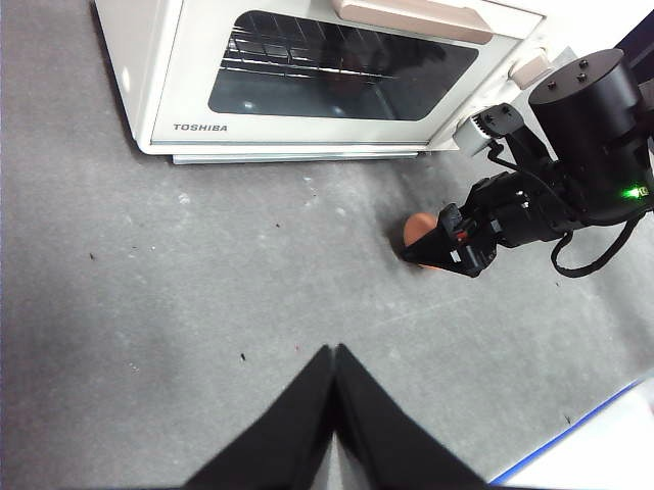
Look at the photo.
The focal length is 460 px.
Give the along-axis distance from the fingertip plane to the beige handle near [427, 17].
0.222 metres
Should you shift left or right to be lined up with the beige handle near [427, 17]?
Right
